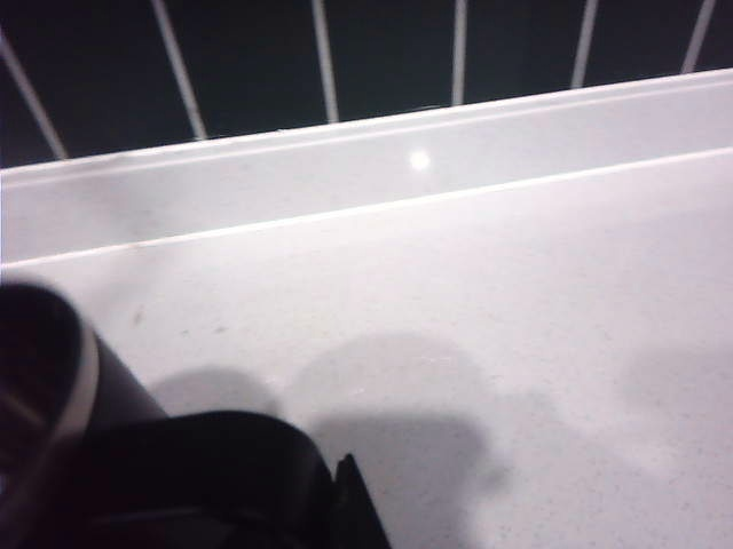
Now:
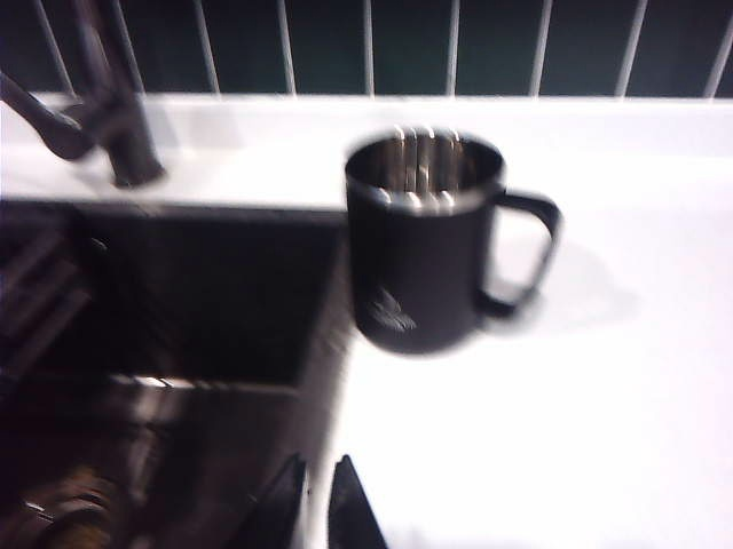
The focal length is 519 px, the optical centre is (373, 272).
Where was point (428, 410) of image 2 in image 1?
out of view
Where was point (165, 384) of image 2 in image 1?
out of view
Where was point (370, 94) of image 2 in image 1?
[61, 157]
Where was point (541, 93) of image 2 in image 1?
[344, 116]
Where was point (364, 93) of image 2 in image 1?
[51, 157]
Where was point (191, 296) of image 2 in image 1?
out of view
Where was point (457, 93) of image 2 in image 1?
[211, 134]
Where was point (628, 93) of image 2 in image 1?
[467, 96]
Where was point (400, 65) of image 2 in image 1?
[99, 105]
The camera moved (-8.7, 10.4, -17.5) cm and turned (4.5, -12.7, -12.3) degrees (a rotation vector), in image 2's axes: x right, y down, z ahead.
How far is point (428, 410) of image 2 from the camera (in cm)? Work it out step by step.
Match in image 1: out of view, so can't triangulate
Estimated depth ≈ 27.5 cm
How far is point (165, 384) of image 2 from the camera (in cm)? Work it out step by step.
Match in image 1: out of view, so can't triangulate
Estimated depth ≈ 54.3 cm
